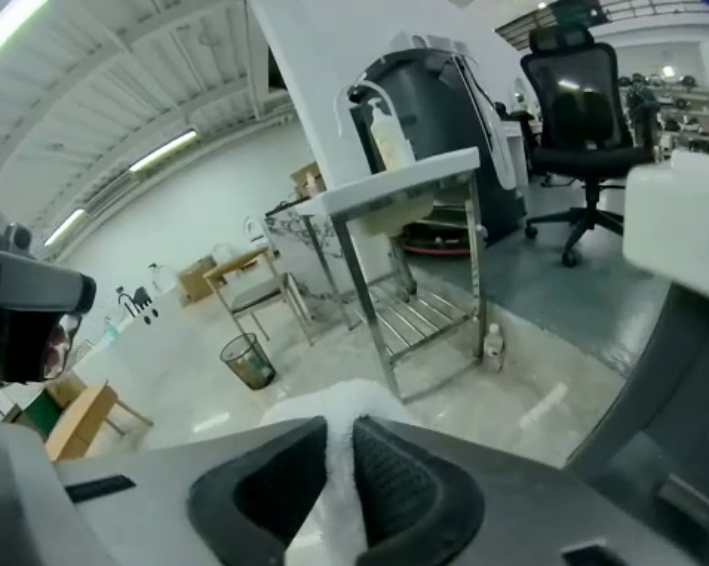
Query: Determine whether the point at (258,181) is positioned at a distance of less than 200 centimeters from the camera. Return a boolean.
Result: false
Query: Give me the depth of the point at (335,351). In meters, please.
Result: 1.251 meters
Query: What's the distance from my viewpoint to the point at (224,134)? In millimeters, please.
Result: 3516 millimeters
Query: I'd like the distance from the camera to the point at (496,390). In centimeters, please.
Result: 72.0 centimeters
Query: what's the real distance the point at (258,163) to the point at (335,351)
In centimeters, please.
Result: 436.4 centimeters
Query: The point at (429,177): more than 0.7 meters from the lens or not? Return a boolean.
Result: false
